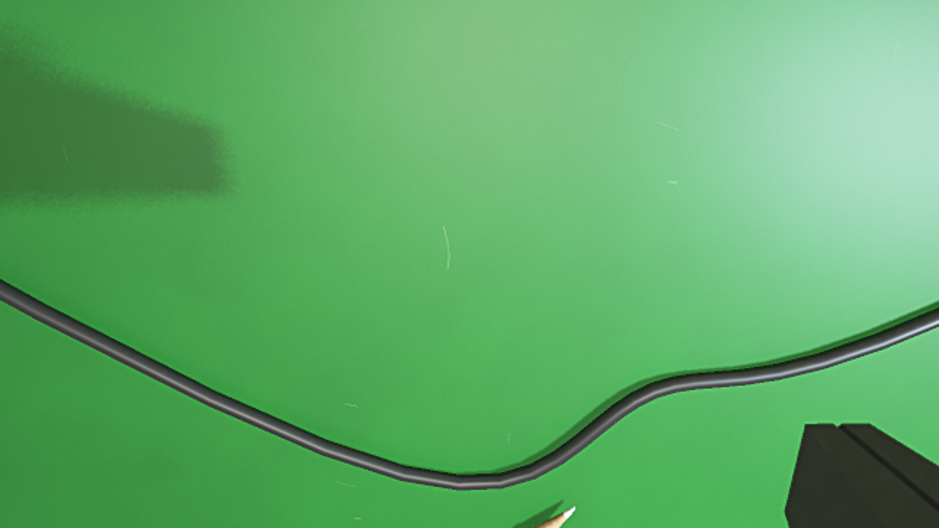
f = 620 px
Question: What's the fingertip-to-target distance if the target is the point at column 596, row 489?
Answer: 15.2cm from the fingertips.

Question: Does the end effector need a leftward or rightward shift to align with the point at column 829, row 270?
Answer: Right, as far as I can tell.

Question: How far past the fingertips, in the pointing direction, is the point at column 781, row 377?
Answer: 10.4cm from the fingertips.

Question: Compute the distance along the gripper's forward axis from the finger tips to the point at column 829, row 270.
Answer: Roughly 11.0cm ahead of the tips.

